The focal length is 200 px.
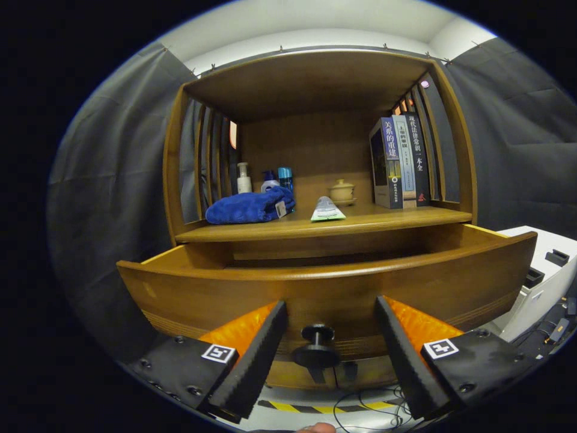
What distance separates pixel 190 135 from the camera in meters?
1.152

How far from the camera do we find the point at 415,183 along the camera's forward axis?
384 millimetres

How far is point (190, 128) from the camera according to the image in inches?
45.35

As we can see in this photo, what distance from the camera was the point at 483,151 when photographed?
0.807 meters

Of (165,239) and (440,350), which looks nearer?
(440,350)

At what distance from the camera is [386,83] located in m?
0.328

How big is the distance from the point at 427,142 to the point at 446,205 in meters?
0.191

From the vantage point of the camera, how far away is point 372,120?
0.586 m

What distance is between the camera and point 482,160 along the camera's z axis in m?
0.822

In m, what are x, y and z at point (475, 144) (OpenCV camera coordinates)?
(1.275, -0.636, 0.830)

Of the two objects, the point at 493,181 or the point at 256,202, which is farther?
the point at 493,181

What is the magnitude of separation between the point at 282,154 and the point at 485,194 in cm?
139.2

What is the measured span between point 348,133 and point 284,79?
35.7cm

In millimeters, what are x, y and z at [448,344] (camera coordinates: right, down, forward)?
(69, 69, 48)

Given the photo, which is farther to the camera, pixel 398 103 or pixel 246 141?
pixel 246 141

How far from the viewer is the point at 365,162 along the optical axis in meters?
0.620

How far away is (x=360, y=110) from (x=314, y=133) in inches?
7.42

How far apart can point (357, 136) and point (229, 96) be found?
454 millimetres

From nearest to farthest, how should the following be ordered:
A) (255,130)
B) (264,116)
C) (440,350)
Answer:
(440,350)
(264,116)
(255,130)

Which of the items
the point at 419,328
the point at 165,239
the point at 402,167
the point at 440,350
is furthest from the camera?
the point at 165,239

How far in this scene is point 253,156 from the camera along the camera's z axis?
0.701 meters

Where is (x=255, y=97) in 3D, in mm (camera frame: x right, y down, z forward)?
(-106, -355, 423)

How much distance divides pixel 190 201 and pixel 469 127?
6.588ft
